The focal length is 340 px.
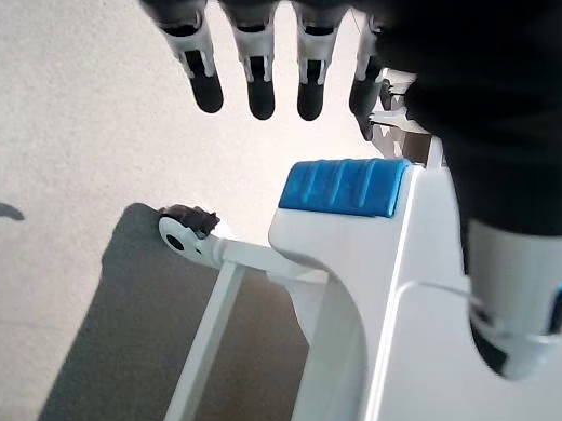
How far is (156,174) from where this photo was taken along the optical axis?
2.026ft

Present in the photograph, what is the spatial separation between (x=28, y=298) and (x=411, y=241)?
0.50 m

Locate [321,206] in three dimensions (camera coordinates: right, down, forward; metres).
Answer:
(0.034, -0.003, 0.274)

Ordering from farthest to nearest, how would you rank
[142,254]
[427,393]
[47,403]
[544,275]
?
[142,254] > [47,403] > [427,393] > [544,275]

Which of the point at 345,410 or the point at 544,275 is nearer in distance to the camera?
the point at 544,275

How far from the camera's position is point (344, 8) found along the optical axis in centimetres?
12.4

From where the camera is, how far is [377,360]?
19.9cm

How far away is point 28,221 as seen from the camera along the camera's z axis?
47.8 cm

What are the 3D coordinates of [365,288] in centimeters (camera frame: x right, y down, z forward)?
(5.7, 5.3, 22.2)

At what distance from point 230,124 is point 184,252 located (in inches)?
12.23

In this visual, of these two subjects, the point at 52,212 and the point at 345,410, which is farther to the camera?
the point at 52,212

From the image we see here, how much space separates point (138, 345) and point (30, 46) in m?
0.47

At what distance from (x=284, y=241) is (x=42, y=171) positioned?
40.7 cm

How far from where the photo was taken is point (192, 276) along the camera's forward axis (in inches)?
25.99

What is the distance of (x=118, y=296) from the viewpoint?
1.824 feet

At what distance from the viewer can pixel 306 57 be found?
0.17 meters

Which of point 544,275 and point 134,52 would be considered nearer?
point 544,275

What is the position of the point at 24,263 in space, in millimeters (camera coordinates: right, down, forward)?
(-345, 73, 471)

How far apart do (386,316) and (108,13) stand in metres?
0.62

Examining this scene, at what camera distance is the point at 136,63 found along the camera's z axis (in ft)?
1.97

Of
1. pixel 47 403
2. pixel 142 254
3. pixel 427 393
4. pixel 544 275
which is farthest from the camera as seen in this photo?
pixel 142 254

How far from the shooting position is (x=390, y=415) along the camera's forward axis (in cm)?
18.8

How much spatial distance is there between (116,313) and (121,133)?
294 mm
